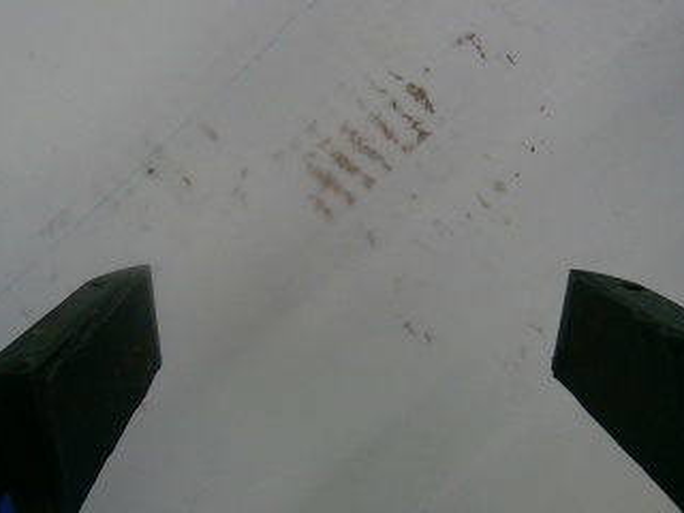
Operator: Which one's further back, pixel (41,456) or pixel (82,67)?
Robot: My answer is pixel (82,67).
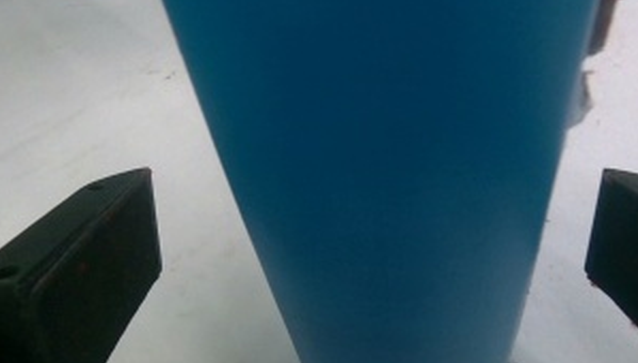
Operator: Which one's further back, pixel (190,231) or pixel (190,321)?
Robot: My answer is pixel (190,231).
